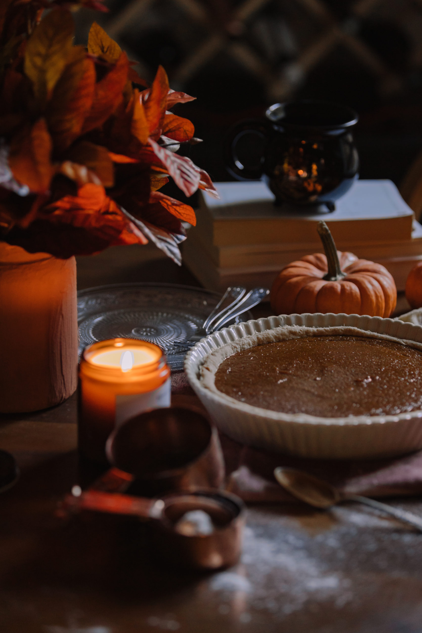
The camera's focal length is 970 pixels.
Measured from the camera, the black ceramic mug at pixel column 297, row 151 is 1.016m away.
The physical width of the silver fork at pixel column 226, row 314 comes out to 0.020m.
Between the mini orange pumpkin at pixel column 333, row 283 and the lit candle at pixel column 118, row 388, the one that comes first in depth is the lit candle.
